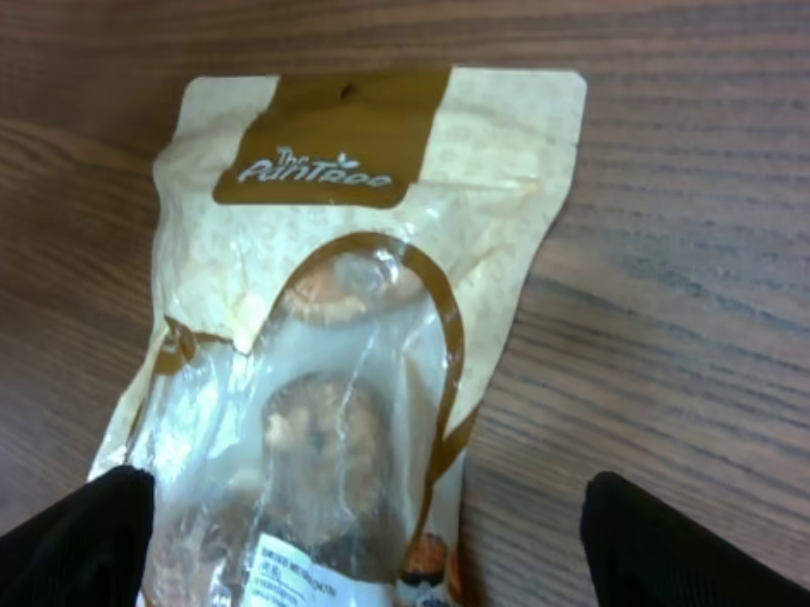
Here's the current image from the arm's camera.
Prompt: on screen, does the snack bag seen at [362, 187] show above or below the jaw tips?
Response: Above.

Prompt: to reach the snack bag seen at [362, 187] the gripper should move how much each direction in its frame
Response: Left 0.3 cm; up 2.9 cm; forward 10.3 cm.

